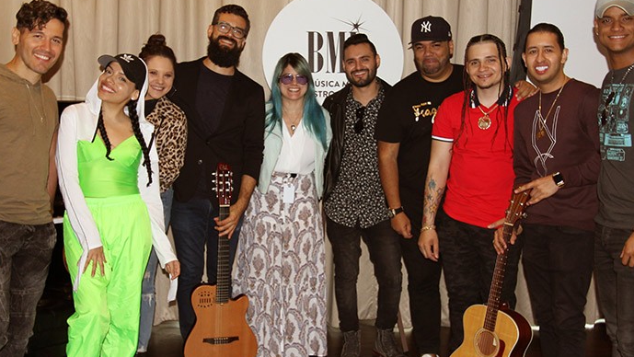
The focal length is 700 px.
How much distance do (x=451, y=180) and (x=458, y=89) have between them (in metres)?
0.54

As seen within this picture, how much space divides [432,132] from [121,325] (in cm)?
184

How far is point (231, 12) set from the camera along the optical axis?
3.85 m

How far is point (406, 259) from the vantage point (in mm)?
3959

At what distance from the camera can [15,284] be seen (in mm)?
3106

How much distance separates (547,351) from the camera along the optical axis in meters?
3.37

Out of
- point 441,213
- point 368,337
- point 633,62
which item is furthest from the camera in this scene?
point 368,337

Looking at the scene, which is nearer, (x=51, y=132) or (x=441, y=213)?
(x=51, y=132)

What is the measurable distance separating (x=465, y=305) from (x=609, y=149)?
1168mm

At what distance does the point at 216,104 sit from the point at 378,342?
168 centimetres

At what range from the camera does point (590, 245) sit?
3187mm

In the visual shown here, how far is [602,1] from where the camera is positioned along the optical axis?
2989 mm

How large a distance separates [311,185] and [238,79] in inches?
28.3

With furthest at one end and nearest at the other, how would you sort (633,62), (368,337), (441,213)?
(368,337), (441,213), (633,62)

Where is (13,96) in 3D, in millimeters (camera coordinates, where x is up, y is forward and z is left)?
(346, 2957, 1274)

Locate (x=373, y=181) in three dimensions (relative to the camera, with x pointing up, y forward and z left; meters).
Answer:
(-0.02, 3.93, -0.32)

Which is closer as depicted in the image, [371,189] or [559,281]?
[559,281]

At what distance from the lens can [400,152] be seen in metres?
3.87

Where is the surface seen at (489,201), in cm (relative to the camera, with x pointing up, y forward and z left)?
(-12, 348, -86)

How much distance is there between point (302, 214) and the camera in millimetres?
3883

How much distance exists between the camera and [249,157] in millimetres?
3828

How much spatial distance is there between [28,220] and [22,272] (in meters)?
0.25
